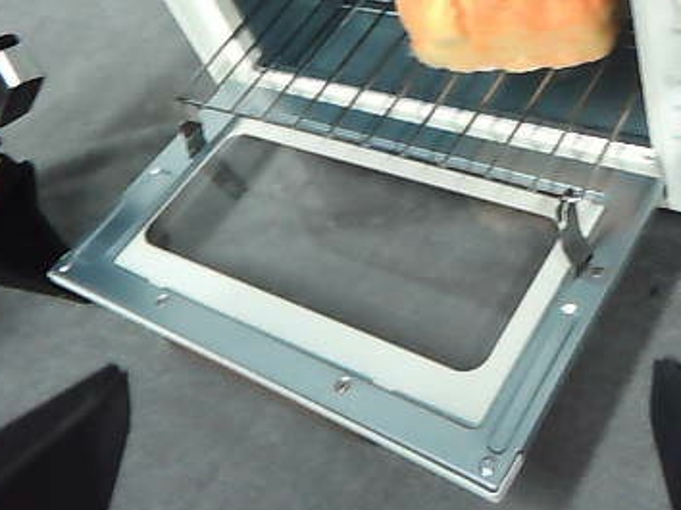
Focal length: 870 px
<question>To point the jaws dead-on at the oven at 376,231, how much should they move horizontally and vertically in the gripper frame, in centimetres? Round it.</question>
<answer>left by 1 centimetre; down by 13 centimetres</answer>
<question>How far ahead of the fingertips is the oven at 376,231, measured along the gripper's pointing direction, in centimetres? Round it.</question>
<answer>34 centimetres</answer>
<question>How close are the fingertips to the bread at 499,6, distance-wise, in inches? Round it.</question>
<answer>12 inches</answer>
